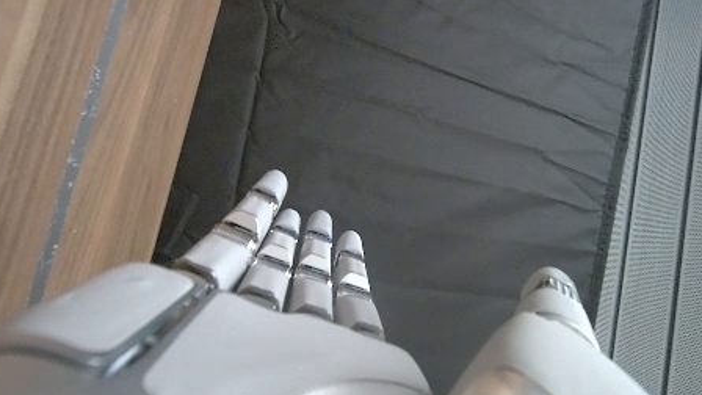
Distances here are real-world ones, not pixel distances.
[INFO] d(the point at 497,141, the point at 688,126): 3.7 ft.
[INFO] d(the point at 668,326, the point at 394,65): 4.2 ft.
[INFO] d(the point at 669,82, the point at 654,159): 0.9 ft.
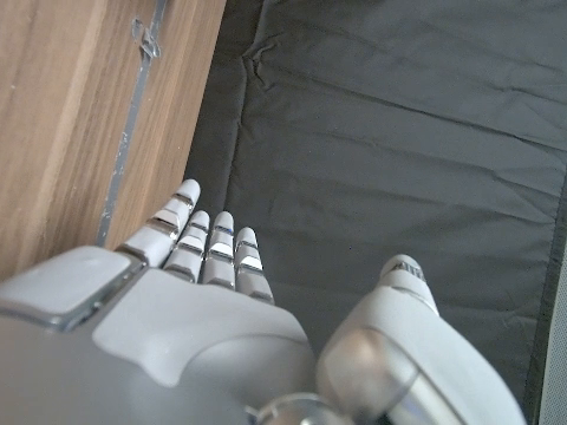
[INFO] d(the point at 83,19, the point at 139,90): 0.3 ft.
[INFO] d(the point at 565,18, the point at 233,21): 2.5 ft.
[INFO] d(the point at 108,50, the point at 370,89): 1.7 ft.
